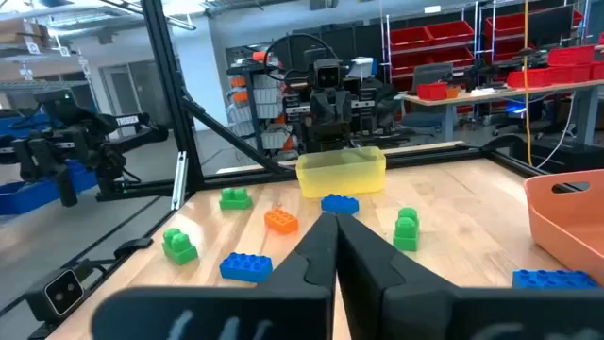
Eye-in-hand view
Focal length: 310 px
in the picture, is the orange bin seen at (564, 212) down or up relative to the blue block seen at (243, 267)? Answer: up
Horizontally in the photo, is the path from the orange bin seen at (564, 212) to the orange block seen at (279, 221) to the right or to the left? Answer: left
To line up with the blue block seen at (243, 267), should the gripper slide right or left? Answer: left
